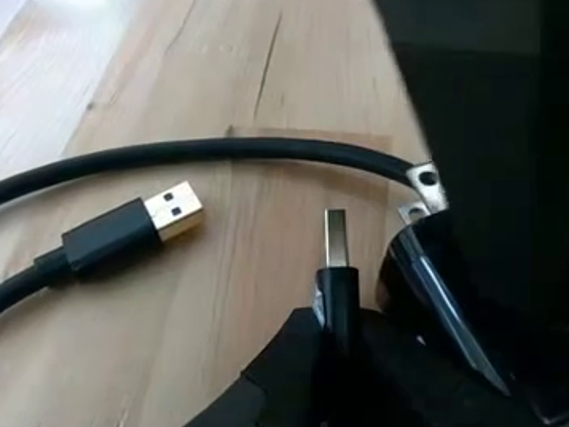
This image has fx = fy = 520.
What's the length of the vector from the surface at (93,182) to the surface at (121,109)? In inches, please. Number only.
1.1

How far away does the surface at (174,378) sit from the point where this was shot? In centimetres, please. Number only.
10.7

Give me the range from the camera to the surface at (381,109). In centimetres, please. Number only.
14.7

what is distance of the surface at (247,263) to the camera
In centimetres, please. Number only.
12.1

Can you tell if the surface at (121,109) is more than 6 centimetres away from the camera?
yes

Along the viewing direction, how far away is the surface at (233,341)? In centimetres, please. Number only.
11.1

